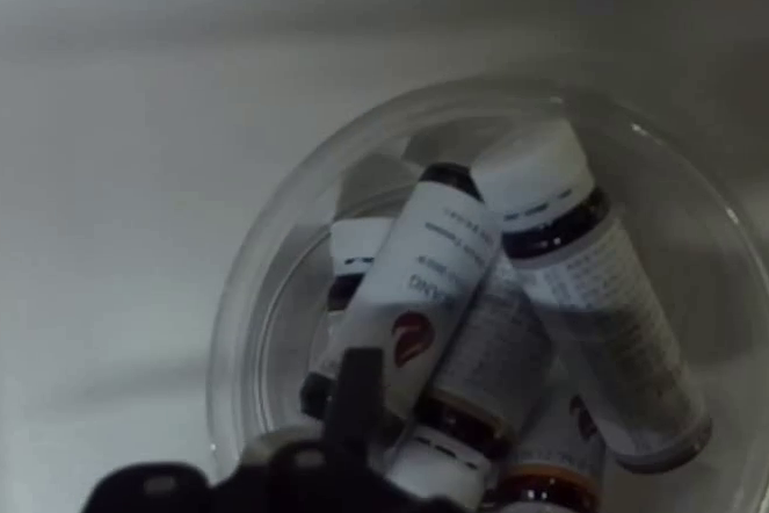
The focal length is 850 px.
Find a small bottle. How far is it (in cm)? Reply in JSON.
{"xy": [567, 245], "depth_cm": 16.7}
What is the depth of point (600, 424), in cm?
18.4
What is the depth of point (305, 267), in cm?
21.9
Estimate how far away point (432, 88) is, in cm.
23.6
